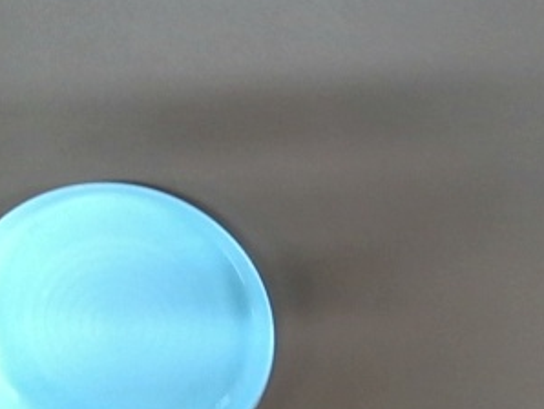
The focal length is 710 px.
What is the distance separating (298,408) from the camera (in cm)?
43.1

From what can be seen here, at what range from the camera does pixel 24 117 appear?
0.382 metres

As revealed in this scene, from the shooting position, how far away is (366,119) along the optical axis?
1.274 feet

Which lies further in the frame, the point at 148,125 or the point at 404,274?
the point at 404,274

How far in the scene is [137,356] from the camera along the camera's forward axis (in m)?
0.418

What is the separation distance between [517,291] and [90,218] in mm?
251

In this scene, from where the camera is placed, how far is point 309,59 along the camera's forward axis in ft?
1.246

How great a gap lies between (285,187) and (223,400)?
13.8 cm

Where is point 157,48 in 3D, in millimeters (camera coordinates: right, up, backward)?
(-60, 81, -375)

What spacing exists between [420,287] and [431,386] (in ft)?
0.217

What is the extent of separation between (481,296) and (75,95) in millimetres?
257

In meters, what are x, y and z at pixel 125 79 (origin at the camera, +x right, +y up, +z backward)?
(-0.078, 0.066, -0.379)

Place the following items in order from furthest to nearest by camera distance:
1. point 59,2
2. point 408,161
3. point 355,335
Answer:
point 355,335
point 408,161
point 59,2

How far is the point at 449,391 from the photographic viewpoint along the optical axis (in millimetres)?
432

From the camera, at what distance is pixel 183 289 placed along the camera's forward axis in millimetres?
408

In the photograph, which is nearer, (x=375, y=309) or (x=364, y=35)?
(x=364, y=35)

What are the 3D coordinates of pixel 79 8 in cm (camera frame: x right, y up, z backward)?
(-9.9, 10.1, -36.9)

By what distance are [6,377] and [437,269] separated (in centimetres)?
26.6

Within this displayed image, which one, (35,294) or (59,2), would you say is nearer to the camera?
(59,2)

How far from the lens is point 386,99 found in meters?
0.386

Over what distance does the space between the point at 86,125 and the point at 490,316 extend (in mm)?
257

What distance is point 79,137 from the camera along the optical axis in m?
0.386

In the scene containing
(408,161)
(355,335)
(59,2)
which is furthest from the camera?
(355,335)
